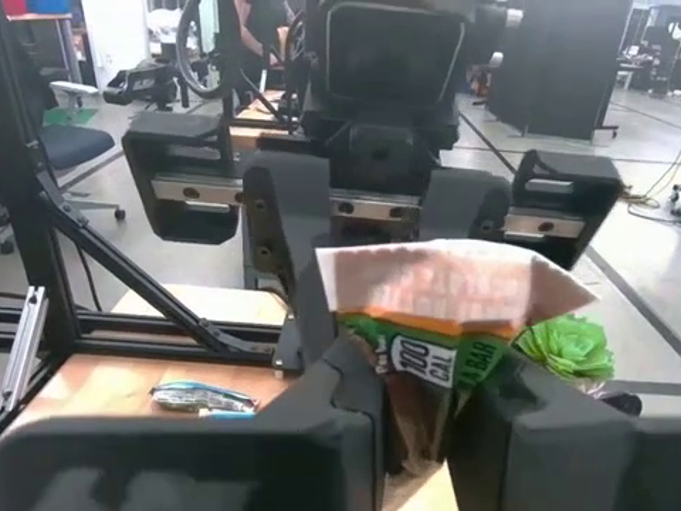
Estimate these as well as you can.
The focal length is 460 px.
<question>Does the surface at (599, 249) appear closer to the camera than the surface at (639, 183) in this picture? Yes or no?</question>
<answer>Yes</answer>
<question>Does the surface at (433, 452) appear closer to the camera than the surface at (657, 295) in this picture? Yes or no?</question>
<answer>Yes</answer>
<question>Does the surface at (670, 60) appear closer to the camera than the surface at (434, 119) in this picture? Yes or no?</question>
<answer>No</answer>
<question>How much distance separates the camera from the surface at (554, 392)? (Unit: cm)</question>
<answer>Somewhere near 6 cm.</answer>
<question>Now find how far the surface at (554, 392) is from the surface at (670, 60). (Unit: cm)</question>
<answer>My estimate is 643 cm.</answer>
